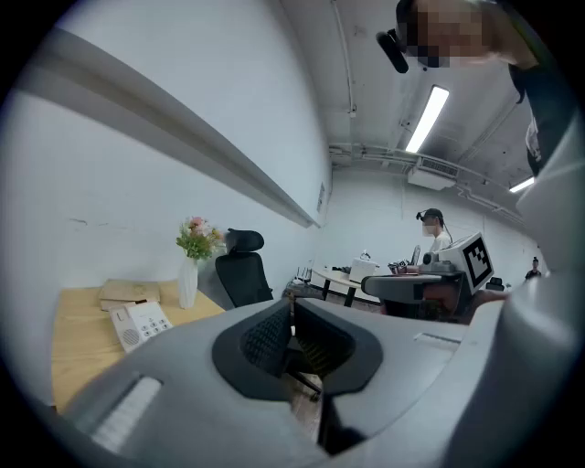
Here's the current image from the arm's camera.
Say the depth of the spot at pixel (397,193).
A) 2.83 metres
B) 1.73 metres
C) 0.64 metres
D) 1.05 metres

A) 2.83 metres

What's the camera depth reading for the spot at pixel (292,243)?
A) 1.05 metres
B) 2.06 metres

B) 2.06 metres

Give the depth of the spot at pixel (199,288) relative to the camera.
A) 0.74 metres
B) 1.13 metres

A) 0.74 metres

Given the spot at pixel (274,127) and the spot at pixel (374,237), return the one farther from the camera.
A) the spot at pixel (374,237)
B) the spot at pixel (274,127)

A) the spot at pixel (374,237)

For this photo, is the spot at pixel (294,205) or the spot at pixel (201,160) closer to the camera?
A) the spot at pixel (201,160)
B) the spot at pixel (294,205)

A) the spot at pixel (201,160)

